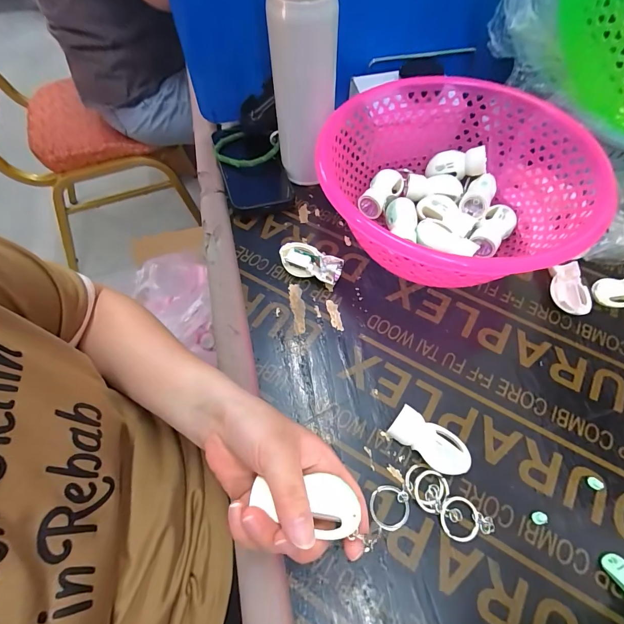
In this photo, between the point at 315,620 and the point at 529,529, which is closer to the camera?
the point at 315,620

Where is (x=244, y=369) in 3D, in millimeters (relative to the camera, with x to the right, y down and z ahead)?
(-61, 53, 309)

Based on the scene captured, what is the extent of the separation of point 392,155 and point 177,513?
1.432ft

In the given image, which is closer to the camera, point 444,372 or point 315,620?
point 315,620

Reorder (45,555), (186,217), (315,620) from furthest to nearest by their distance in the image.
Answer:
(186,217) → (315,620) → (45,555)

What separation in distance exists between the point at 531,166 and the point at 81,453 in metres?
0.49

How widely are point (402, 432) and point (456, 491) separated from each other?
0.06m

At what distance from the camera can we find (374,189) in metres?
0.39

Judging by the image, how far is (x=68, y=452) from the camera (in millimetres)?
220

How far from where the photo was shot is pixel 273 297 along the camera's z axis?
0.36 meters

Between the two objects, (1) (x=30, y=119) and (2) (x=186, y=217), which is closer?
(1) (x=30, y=119)

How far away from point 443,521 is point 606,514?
4.87 inches

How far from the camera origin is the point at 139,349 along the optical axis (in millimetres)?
315

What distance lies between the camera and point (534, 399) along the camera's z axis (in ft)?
0.96

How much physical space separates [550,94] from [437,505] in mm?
413

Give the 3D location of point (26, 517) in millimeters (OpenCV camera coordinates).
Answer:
(-159, 115, 188)

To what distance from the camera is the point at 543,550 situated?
0.780 ft

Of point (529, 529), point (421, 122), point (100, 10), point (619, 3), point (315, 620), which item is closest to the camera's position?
point (315, 620)

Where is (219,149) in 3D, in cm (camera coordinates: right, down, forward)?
(-11.5, -20.1, 43.6)

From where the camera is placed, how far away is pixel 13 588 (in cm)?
16.9

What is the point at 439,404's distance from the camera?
0.961 ft

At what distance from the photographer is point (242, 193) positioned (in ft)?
1.38

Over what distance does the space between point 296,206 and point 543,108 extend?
27.4cm
